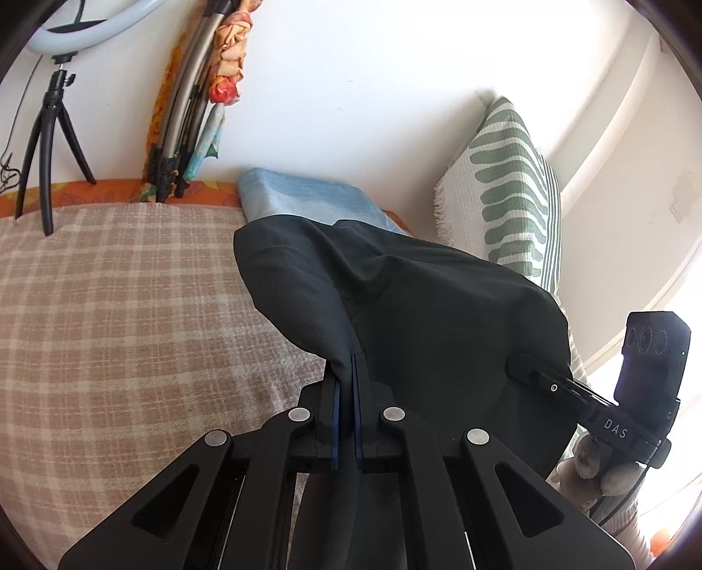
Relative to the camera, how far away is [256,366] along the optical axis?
225mm

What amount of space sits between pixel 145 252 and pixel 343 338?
0.262 metres

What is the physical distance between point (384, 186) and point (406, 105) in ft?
0.641

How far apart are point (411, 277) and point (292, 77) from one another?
36.7cm

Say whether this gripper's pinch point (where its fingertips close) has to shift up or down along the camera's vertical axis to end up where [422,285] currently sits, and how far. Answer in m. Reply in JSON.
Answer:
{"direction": "up", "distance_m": 0.038}

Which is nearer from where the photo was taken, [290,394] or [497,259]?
[290,394]

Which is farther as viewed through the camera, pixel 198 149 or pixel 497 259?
pixel 497 259

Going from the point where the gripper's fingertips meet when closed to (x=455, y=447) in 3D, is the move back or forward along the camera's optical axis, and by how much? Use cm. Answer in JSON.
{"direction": "back", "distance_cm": 6.7}

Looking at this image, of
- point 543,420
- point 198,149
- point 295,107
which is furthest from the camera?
point 295,107

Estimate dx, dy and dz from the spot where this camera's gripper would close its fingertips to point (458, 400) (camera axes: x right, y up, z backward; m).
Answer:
(0.065, -0.028, -0.006)

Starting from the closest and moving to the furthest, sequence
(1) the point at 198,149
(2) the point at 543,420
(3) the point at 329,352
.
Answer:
(3) the point at 329,352 < (2) the point at 543,420 < (1) the point at 198,149

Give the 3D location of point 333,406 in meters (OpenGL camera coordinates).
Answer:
(-0.004, -0.038, -0.082)

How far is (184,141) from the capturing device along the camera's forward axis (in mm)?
267

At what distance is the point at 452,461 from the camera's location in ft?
0.197

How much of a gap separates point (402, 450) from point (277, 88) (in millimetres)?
440

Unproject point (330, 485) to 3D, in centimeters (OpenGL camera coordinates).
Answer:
(-0.6, -7.5, -8.3)

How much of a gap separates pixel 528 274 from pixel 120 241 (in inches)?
26.39

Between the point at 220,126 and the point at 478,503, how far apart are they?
1.363 feet

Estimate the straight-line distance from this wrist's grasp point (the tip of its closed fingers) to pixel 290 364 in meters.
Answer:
0.128

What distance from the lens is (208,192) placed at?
0.363 meters

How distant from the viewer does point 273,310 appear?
0.117 metres

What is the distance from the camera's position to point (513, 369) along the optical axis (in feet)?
0.473

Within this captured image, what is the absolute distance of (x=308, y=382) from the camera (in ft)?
0.786

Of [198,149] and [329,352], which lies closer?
[329,352]

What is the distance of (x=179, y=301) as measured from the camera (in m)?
0.226

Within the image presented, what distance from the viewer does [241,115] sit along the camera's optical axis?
1.050ft

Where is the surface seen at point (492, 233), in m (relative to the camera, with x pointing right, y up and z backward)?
(0.314, 0.122, -0.510)
